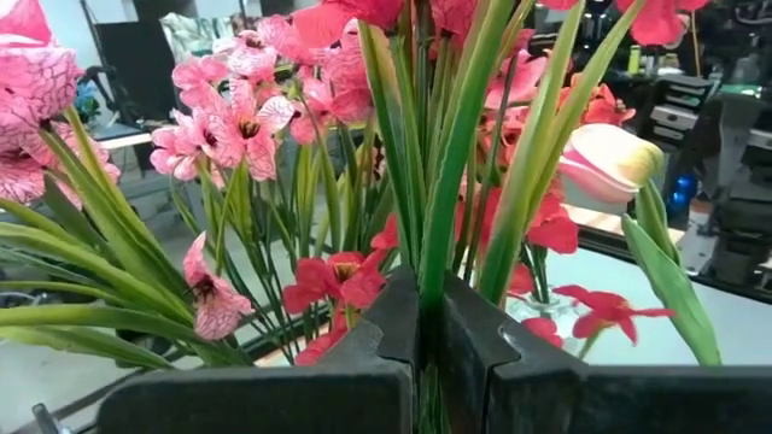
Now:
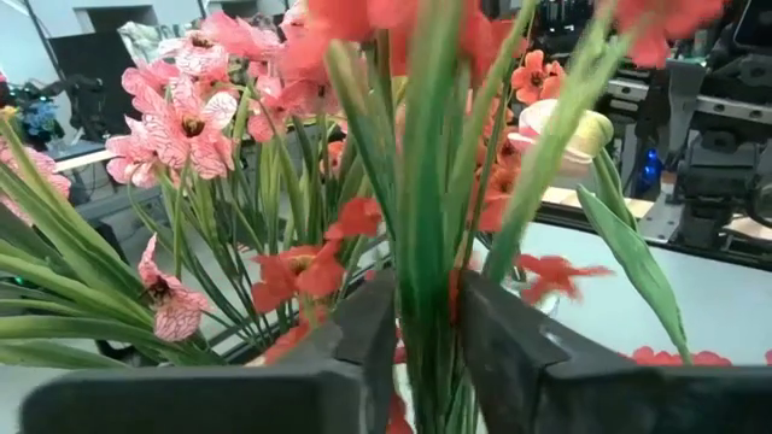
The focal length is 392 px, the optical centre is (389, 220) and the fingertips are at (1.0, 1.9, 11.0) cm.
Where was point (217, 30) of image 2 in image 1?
[272, 32]
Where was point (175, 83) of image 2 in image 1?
[235, 85]
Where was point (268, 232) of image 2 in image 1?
[301, 234]
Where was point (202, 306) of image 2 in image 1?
[242, 309]
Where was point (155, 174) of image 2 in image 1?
[196, 167]
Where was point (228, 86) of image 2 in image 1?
[273, 86]
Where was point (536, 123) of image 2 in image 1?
[583, 148]
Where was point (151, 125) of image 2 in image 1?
[214, 125]
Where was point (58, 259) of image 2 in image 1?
[104, 247]
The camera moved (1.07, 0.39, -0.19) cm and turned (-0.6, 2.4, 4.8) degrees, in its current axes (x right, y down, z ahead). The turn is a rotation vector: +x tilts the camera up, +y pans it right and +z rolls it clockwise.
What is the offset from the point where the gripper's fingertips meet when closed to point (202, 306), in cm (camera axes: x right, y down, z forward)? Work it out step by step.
Match in image 1: (242, 309)
Lens distortion: small
Without the rotation = (242, 309) rotated by (0.6, -2.4, -4.8) degrees = (231, 319)
Disparity in x = 231 - 202 = 29 px
Pixels from centre = 231 - 389 = -158 px
Depth = (focal length * move right - pixels from centre * move ahead) / disparity = (392 * 1.07 - (-158) * (-0.19)) / 29 = (419.44 - 30.02) / 29 = 389.42 / 29 = 13.4 cm
Right of the camera = (x - centre x) * depth / focal length = (202 - 389) * 13.4 / 392 = -6.4 cm
Down from the camera = (y - centre y) * depth / focal length = (306 - 220) * 13.4 / 392 = 2.9 cm
From the fingertips = (right, down, depth) - fingertips = (-6.4, 2.9, 13.4) - (1.0, 1.9, 11.0) = (-7.4, 1.0, 2.4) cm
Is that point where the fingertips would close? no
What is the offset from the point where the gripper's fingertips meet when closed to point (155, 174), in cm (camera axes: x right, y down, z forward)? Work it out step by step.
Match in image 1: (196, 167)
Lens distortion: small, but the point shifts too little to triangulate reliably
Depth by eye ≈ 21.4 cm
Right of the camera ≈ -13.0 cm
Down from the camera ≈ -2.6 cm
From the fingertips = (right, down, depth) - fingertips = (-13.0, -2.6, 21.4) - (1.0, 1.9, 11.0) = (-14.0, -4.5, 10.4) cm
Is that point where the fingertips would close? no
